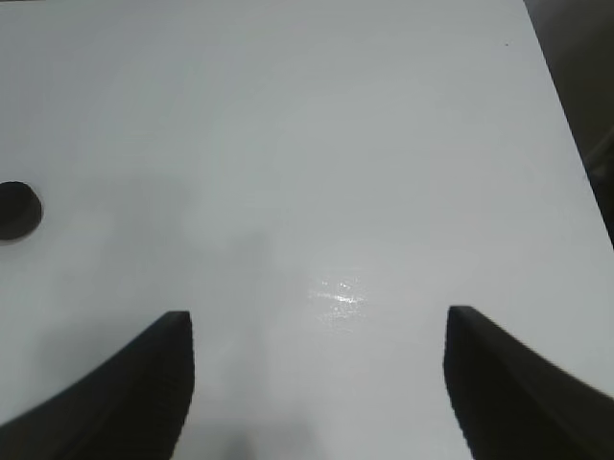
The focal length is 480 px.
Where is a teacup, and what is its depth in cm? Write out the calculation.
Pixel: (14, 210)
Edge pixels: (21, 182), (21, 238)
Span in pixels = 238 - 182 = 56 px
Physical span ≈ 4.5 cm
Depth = focal length × physical span / span in pixels = 480 × 4.5 / 56 = 38.6 cm
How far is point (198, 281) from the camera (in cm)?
37.6
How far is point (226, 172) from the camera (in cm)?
43.8
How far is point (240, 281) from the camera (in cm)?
37.8
